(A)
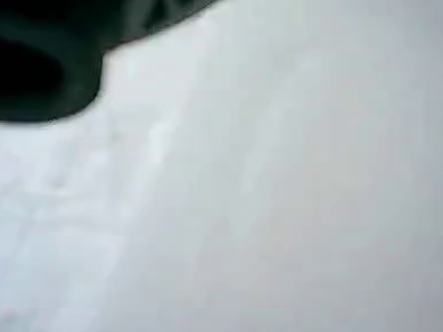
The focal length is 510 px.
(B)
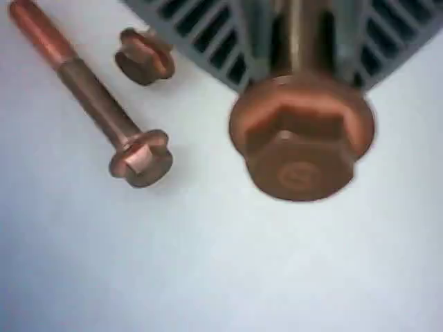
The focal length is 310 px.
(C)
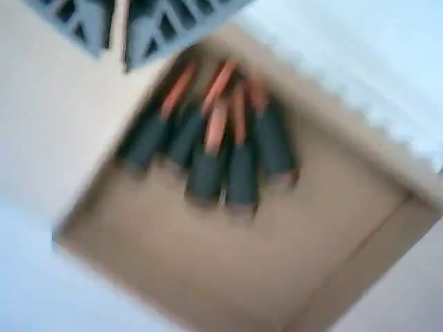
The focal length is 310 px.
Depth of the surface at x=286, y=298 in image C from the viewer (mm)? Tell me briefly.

Looks like 336 mm.

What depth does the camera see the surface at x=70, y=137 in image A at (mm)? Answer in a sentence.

The surface at x=70, y=137 in image A sits about 206 mm away.

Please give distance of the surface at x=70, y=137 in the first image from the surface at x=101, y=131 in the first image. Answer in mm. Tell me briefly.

Approximately 13 mm.

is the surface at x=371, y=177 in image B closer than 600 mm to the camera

Yes.

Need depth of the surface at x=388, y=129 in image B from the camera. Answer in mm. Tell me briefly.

218 mm, roughly.

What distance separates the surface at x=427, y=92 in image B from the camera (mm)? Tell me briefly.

Around 208 mm.

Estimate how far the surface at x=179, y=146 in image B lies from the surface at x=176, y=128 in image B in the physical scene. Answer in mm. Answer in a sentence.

It comes to 14 mm.

